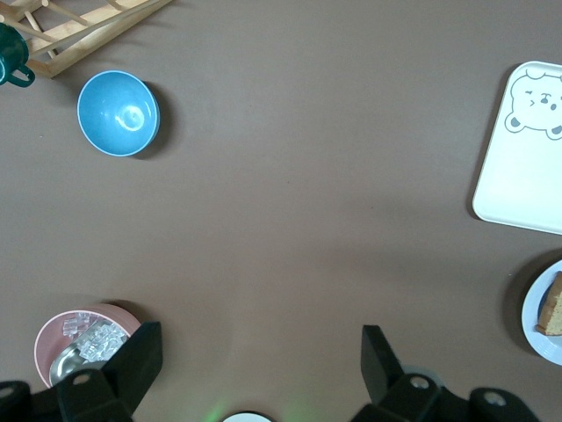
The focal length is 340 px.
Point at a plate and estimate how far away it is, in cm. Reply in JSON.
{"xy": [547, 346], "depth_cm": 60.5}
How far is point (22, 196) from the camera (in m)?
0.641
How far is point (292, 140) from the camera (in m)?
0.595
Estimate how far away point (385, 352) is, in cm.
12.4
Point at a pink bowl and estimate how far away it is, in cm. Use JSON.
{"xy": [51, 342], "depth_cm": 62.9}
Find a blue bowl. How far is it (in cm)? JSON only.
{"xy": [118, 107], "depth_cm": 58.3}
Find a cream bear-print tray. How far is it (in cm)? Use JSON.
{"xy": [518, 193], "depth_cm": 58.9}
